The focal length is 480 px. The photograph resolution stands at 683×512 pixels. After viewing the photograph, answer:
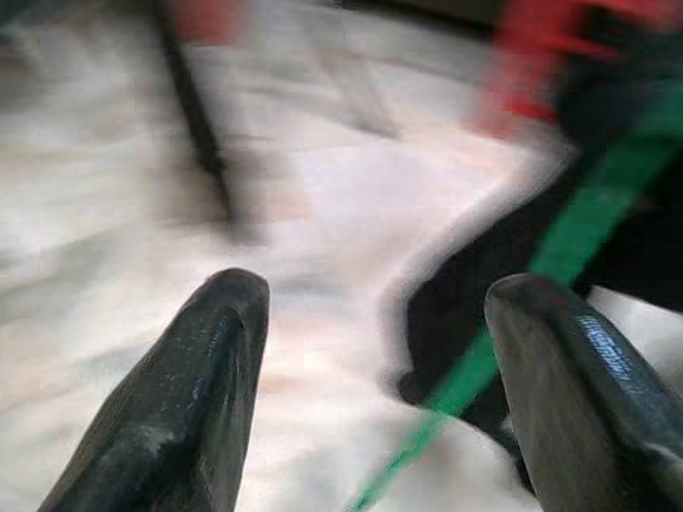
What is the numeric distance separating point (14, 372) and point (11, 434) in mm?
116

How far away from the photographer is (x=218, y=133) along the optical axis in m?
0.903

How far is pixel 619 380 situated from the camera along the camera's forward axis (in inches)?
2.41

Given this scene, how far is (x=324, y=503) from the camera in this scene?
81.3cm

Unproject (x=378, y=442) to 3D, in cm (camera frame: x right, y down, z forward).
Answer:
(6.6, 33.8, 85.8)

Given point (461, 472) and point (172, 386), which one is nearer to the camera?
point (172, 386)

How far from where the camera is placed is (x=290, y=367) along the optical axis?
2.994 ft

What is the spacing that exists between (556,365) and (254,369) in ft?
0.170

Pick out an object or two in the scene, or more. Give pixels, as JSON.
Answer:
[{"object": "blurred green hanger", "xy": [571, 236]}]

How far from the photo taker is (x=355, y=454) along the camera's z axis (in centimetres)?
84.8

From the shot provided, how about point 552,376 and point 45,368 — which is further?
point 45,368

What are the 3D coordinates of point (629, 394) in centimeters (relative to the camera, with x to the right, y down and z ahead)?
(3.6, 1.8, 6.0)

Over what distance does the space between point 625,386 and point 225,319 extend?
0.181 feet

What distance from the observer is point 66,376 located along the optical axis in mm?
908

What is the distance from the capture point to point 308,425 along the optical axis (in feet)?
2.847

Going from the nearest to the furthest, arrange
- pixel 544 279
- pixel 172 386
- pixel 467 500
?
pixel 172 386
pixel 544 279
pixel 467 500

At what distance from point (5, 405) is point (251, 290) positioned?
1050 mm

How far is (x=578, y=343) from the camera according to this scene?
68 millimetres
